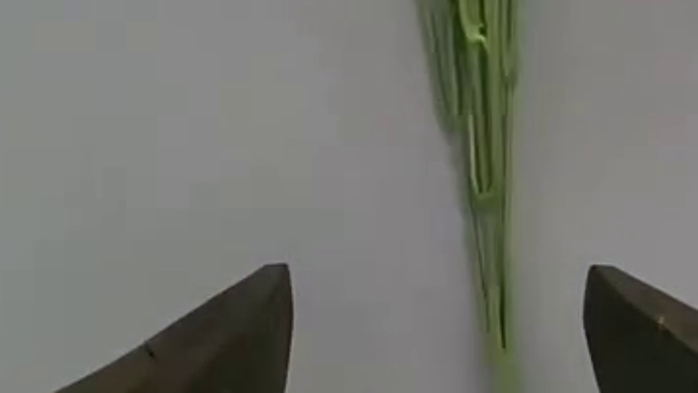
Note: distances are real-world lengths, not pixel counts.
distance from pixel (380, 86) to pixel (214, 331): 100 millimetres
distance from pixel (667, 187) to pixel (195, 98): 124 millimetres
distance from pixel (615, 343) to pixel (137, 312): 116 millimetres
